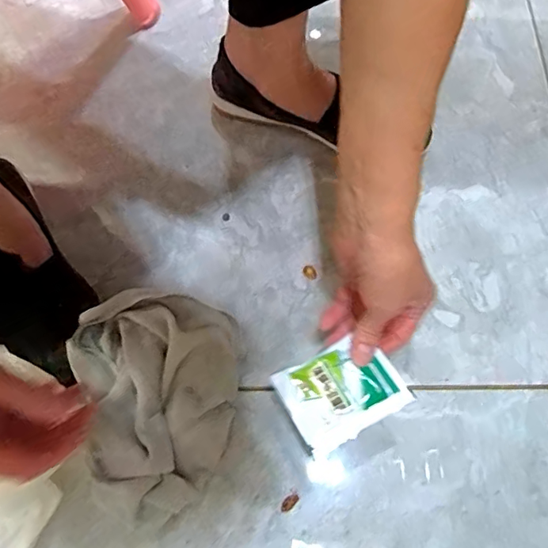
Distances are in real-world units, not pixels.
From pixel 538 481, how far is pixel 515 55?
472mm

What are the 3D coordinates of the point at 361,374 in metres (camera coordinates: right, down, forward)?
(0.068, 0.079, 0.382)

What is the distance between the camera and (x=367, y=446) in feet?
1.419

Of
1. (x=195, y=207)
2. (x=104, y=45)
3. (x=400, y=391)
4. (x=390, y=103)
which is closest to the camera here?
(x=390, y=103)

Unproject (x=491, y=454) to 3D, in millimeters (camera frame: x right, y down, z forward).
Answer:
(191, 158, 428)

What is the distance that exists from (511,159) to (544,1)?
24.1 cm

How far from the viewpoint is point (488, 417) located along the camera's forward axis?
44.0cm

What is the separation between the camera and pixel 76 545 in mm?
412

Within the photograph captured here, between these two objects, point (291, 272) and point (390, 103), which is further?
point (291, 272)

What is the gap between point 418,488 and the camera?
41.6cm

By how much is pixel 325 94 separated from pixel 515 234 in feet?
0.787

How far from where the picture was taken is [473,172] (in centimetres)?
52.6

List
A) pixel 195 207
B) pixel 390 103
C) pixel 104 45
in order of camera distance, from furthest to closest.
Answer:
pixel 104 45 → pixel 195 207 → pixel 390 103

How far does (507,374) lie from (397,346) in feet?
0.435

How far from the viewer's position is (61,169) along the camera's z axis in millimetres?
542

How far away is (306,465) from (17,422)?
0.240 metres

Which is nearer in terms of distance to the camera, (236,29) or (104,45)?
(236,29)

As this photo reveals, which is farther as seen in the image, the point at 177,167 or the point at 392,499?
the point at 177,167

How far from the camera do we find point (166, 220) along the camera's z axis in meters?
0.523

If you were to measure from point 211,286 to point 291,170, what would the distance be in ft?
0.510

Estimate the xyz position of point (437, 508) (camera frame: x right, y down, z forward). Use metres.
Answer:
(0.138, 0.198, 0.412)

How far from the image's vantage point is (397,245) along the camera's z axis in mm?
338

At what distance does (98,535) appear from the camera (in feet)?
1.353
